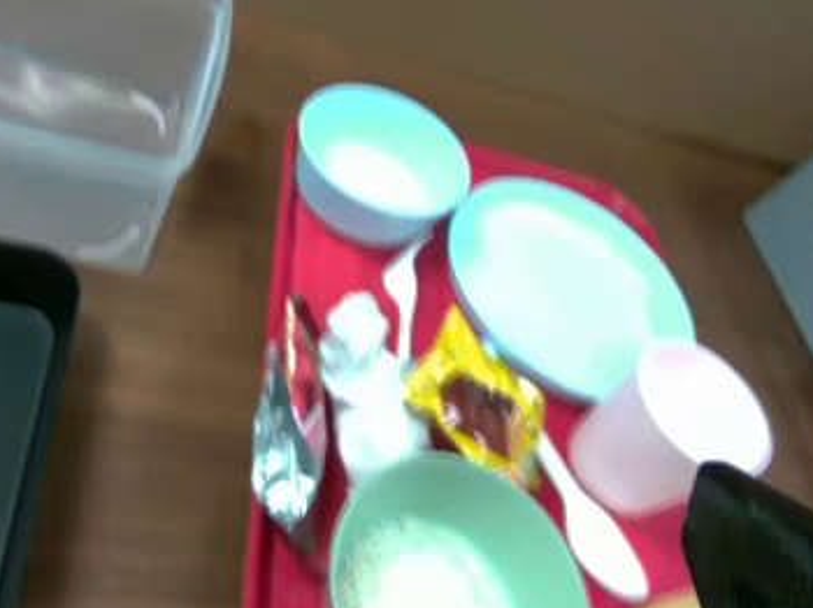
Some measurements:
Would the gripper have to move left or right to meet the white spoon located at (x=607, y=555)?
Looks like right.

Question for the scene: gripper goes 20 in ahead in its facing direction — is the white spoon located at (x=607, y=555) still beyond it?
nope

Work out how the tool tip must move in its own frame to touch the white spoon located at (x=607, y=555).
It's 5.8 in to the right, 9.9 in down and 8.1 in forward.

